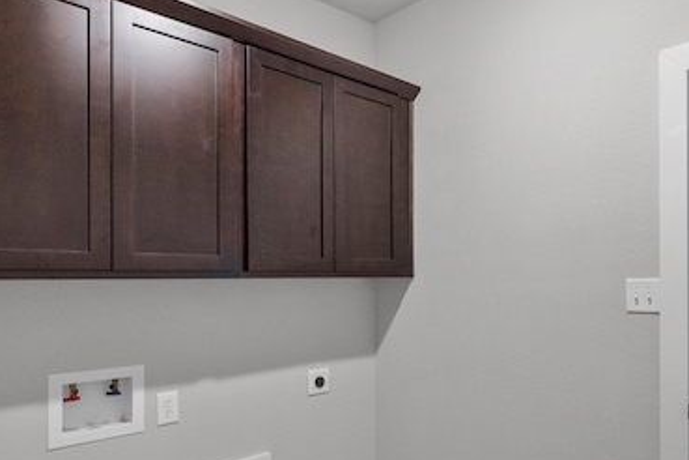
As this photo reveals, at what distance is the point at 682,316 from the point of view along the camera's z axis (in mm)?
1538

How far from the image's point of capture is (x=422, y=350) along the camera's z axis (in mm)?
2520

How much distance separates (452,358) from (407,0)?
172cm

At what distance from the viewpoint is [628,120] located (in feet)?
5.74

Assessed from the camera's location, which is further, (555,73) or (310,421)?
(310,421)

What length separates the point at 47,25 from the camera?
179cm

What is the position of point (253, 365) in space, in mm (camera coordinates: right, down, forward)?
(-377, 595, 2394)

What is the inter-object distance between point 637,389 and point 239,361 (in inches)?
62.9

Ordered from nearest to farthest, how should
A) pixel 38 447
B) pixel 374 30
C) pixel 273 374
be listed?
pixel 38 447 → pixel 273 374 → pixel 374 30

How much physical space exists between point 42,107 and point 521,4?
5.64 ft

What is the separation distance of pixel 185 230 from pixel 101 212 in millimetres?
255

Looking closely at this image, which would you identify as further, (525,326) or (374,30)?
(374,30)

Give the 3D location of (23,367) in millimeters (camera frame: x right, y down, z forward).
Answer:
(-1023, 459, 1940)

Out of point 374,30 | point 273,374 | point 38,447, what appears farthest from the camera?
point 374,30

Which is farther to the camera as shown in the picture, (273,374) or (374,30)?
(374,30)

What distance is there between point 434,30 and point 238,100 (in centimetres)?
103

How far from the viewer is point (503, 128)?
7.20 feet

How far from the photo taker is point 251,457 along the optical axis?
2.34 m

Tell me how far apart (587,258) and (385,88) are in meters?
1.22

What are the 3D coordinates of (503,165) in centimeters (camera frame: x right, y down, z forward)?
(67, -27, 219)

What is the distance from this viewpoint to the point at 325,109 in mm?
2331

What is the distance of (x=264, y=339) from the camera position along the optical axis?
2.43m

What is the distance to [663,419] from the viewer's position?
1.56m
